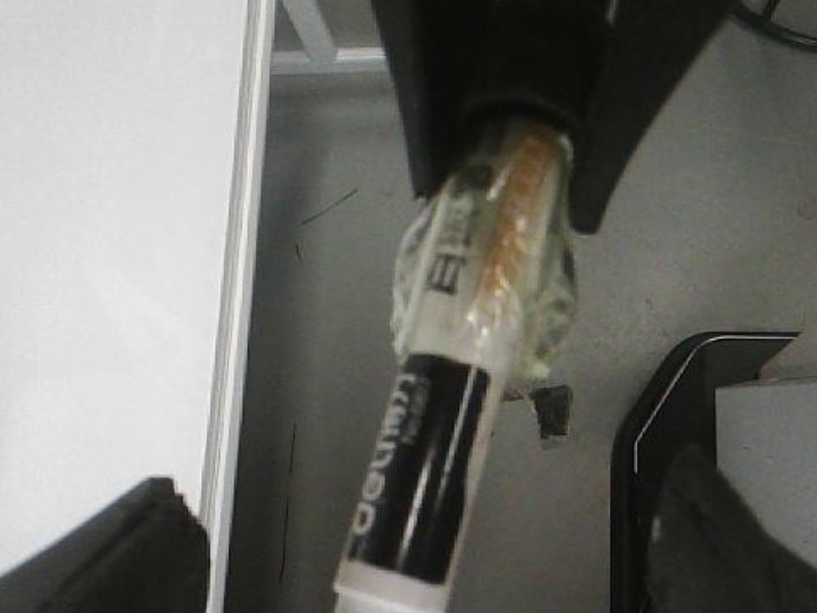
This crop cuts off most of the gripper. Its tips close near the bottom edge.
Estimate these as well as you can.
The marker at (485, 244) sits 51 mm from the gripper's fingertips.
